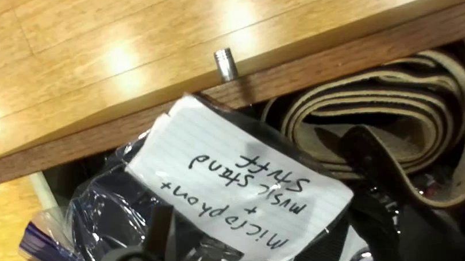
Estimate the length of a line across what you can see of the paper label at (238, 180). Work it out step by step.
Real size ~ 7.7 cm
Edge pixels: (200, 230), (276, 132)
Size in the image = sqrt((276 - 200)**2 + (230 - 132)**2) = 124 px
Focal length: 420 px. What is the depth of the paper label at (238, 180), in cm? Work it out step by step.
Distance = focal length * real size / size in the image = 420 * 7.7 / 124 = 26.1 cm
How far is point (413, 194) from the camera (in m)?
0.251
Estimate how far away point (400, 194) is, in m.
0.262
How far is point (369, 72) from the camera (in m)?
0.259
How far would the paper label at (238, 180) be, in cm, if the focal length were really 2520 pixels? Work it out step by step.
Distance = focal length * real size / size in the image = 2520 * 7.7 / 124 = 156.5 cm
